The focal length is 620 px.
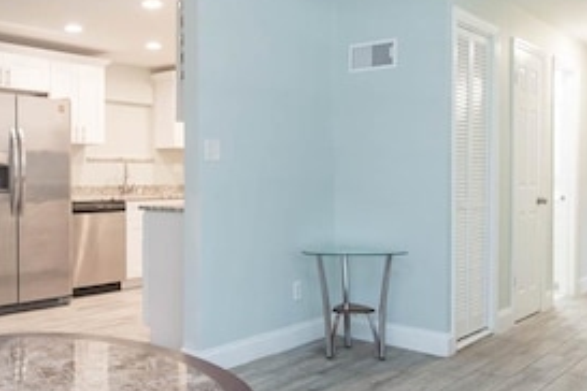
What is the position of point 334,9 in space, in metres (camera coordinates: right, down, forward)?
(0.26, -1.35, 4.59)

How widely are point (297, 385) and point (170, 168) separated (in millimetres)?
4342

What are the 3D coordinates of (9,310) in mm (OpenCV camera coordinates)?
(-2382, 965, 4886)

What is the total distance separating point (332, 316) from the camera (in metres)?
4.50

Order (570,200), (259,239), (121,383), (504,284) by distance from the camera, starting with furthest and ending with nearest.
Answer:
1. (570,200)
2. (504,284)
3. (259,239)
4. (121,383)

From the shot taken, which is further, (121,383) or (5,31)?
(5,31)

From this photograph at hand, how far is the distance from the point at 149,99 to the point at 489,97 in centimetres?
385

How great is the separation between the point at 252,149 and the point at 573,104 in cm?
383

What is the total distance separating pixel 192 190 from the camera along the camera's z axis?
3547mm

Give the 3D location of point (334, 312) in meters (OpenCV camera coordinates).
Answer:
(0.24, 0.77, 4.24)

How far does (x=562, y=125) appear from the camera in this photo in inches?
251

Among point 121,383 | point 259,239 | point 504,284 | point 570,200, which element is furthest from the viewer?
point 570,200

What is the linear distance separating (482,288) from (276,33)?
232cm

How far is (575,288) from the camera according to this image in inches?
256

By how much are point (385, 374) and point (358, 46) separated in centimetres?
223

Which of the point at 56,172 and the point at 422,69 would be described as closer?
the point at 422,69

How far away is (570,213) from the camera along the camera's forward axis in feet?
21.1

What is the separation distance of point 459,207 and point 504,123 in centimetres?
94

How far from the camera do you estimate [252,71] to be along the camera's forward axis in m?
3.89

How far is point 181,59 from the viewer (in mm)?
3708

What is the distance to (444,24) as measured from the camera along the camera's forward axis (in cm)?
415

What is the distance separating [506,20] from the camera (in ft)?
16.1

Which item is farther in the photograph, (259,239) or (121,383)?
(259,239)
